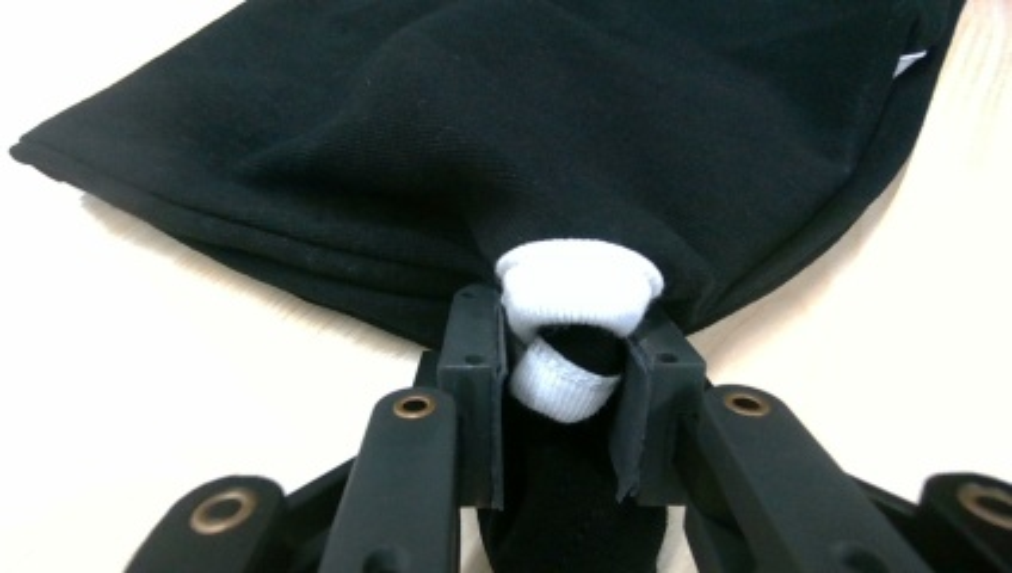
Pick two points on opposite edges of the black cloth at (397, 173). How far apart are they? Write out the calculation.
Physical span ≈ 25.7 cm
Edge pixels: (46, 173), (893, 173)
Span in the image = 893 - 46 = 847 px
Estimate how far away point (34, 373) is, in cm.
13.1
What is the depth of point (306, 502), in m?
0.063
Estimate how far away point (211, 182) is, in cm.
14.4
